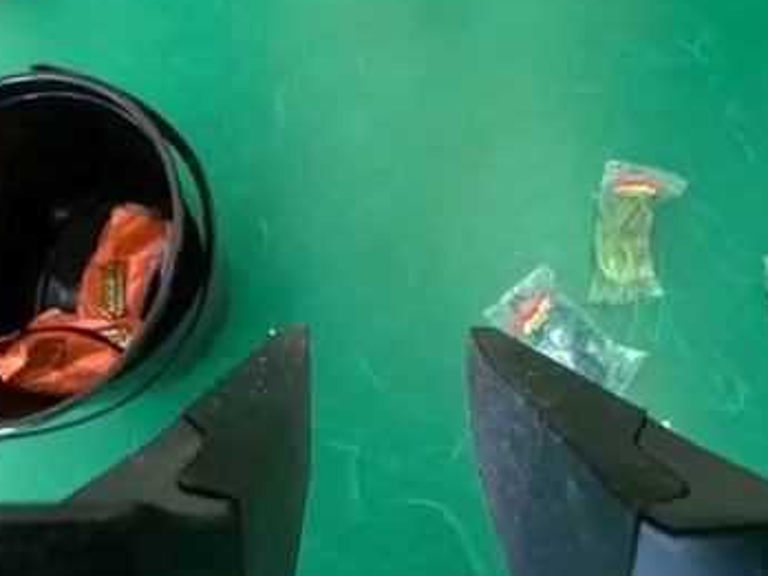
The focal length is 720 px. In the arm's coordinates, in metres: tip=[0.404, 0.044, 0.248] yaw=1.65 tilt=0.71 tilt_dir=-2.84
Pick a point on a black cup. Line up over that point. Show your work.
Black cup: at (34, 259)
Going straight down, the gripper lands at: (449, 442)
Error right in the picture ≈ -0.215 m
Error up in the picture ≈ 0.097 m
Picture right, in the arm's axes = (cos(yaw), sin(yaw)) = (cos(1.65), sin(1.65)) = (-0.079, 0.997)
Picture up, in the arm's axes = (-sin(yaw), cos(yaw)) = (-0.997, -0.079)
Move = error right · picture right + error up · picture up = -0.215 · (-0.079, 0.997) + 0.097 · (-0.997, -0.079) = (-0.080, -0.222) m
New position = tip + move = (0.404, 0.044) + (-0.080, -0.222) = (0.324, -0.178) m
Length of the move = √((-0.080)² + (-0.222)²) = 0.236 m
Lined up already (within 0.02 m)? 0.236 ≥ 0.02, so no
